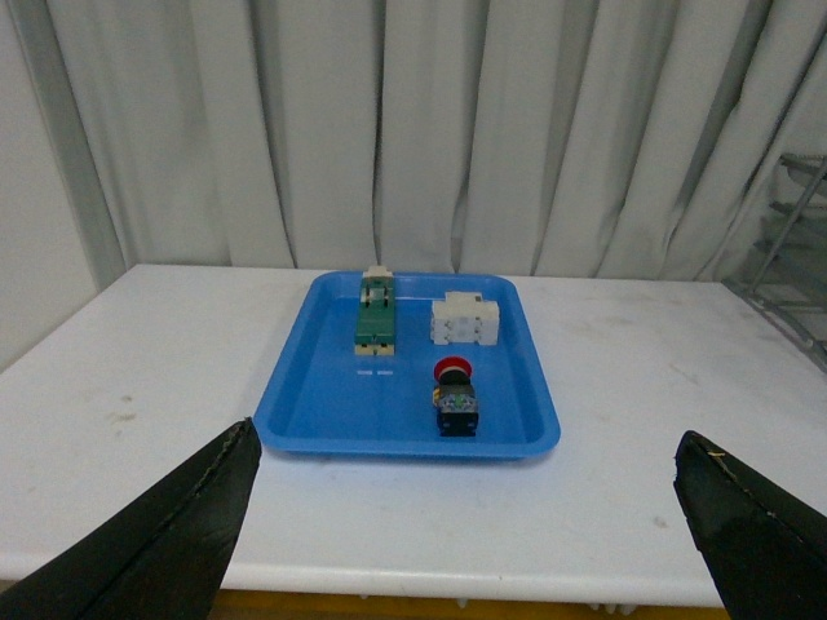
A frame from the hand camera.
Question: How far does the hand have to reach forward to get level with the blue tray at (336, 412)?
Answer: 30.6cm.

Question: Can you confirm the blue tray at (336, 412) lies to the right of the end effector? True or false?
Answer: False.

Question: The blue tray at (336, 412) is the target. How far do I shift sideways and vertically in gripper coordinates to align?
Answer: 8.2cm to the left, 25.7cm down.

